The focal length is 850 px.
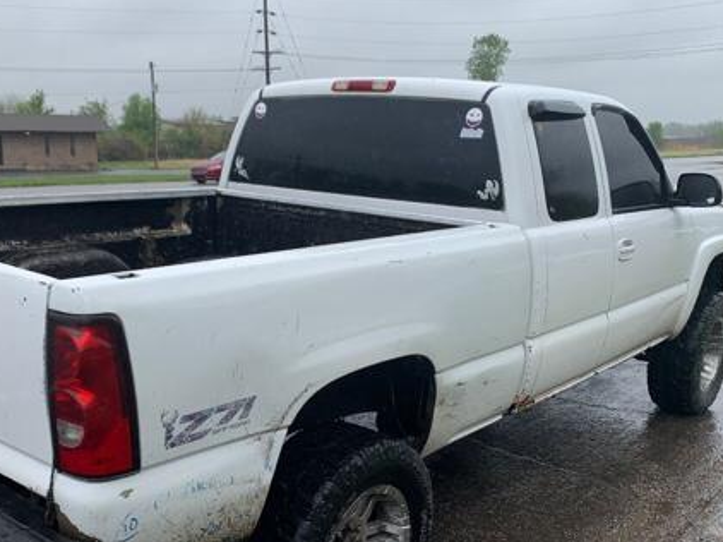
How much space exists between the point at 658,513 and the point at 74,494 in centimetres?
305

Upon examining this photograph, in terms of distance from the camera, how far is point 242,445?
7.82ft

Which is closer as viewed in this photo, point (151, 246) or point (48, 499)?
point (48, 499)

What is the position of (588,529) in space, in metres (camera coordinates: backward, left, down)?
(-3.97, -1.04, 1.19)

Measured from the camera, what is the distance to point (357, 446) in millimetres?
2751

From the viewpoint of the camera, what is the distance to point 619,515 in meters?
4.12

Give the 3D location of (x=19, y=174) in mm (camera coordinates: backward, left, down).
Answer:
(-50535, 20681, -5893)

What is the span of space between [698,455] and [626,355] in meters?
0.79

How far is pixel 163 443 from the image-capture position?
7.14 feet

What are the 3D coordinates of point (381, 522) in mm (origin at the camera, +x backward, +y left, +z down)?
(-2992, -70, 889)

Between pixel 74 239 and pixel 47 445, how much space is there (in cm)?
231

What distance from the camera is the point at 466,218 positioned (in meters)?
3.74

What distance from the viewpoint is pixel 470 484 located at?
173 inches

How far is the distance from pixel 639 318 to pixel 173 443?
3100 mm

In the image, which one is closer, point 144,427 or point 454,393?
point 144,427

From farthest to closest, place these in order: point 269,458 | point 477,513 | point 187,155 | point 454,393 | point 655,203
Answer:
point 187,155 → point 655,203 → point 477,513 → point 454,393 → point 269,458

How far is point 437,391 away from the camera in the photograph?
3151mm

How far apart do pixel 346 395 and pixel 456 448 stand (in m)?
2.05

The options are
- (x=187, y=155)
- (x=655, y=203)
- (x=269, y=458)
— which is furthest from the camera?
(x=187, y=155)

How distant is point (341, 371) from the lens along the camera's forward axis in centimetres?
263

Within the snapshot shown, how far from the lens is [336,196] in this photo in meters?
4.23

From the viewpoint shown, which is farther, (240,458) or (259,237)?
(259,237)

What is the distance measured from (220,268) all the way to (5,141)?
5922cm
